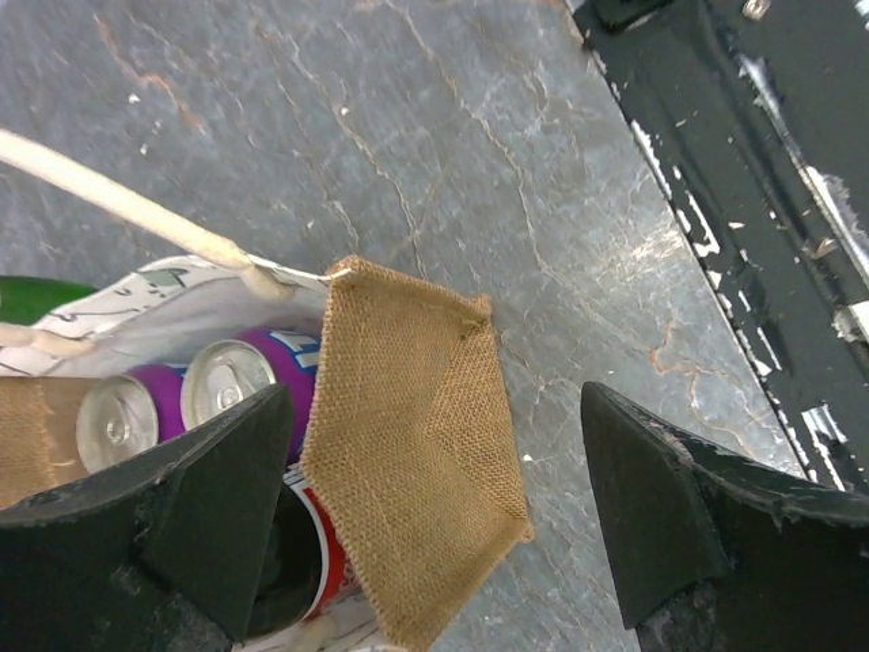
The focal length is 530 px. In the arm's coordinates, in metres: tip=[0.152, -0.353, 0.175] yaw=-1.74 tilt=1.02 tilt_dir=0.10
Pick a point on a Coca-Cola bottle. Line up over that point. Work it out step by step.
Coca-Cola bottle: pixel (306, 573)
Where the gripper would land: (551, 382)
Gap right in the image ≈ -0.053 m
Gap up in the image ≈ -0.061 m
Image right, in the arm's axes = (cos(yaw), sin(yaw)) = (cos(-1.74), sin(-1.74)) = (-0.168, -0.986)
Image up, in the arm's axes = (-sin(yaw), cos(yaw)) = (0.986, -0.168)
Move = gap right * image right + gap up * image up = -0.053 * (-0.168, -0.986) + (-0.061) * (0.986, -0.168) = (-0.051, 0.063) m
Goal = tip + move = (0.152, -0.353) + (-0.051, 0.063) = (0.101, -0.290) m
Distance to move = sqrt((-0.051)^2 + 0.063^2) = 0.081 m
Already lined up (within 0.02 m)? 0.081 >= 0.02, so no
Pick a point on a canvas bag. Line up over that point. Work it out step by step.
Canvas bag: pixel (412, 465)
Where the gripper would land: (551, 382)
Gap right in the image ≈ -0.033 m
Gap up in the image ≈ -0.030 m
Image right, in the arm's axes = (cos(yaw), sin(yaw)) = (cos(-1.74), sin(-1.74)) = (-0.168, -0.986)
Image up, in the arm's axes = (-sin(yaw), cos(yaw)) = (0.986, -0.168)
Move = gap right * image right + gap up * image up = -0.033 * (-0.168, -0.986) + (-0.030) * (0.986, -0.168) = (-0.024, 0.038) m
Goal = tip + move = (0.152, -0.353) + (-0.024, 0.038) = (0.128, -0.315) m
Distance to move = sqrt((-0.024)^2 + 0.038^2) = 0.045 m
Already lined up (within 0.02 m)? 0.045 >= 0.02, so no
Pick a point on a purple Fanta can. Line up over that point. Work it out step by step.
Purple Fanta can: pixel (231, 370)
Where the gripper would land: (551, 382)
Gap right in the image ≈ -0.116 m
Gap up in the image ≈ 0.008 m
Image right, in the arm's axes = (cos(yaw), sin(yaw)) = (cos(-1.74), sin(-1.74)) = (-0.168, -0.986)
Image up, in the arm's axes = (-sin(yaw), cos(yaw)) = (0.986, -0.168)
Move = gap right * image right + gap up * image up = -0.116 * (-0.168, -0.986) + 0.008 * (0.986, -0.168) = (0.027, 0.113) m
Goal = tip + move = (0.152, -0.353) + (0.027, 0.113) = (0.179, -0.240) m
Distance to move = sqrt(0.027^2 + 0.113^2) = 0.116 m
Already lined up (within 0.02 m)? 0.116 >= 0.02, so no
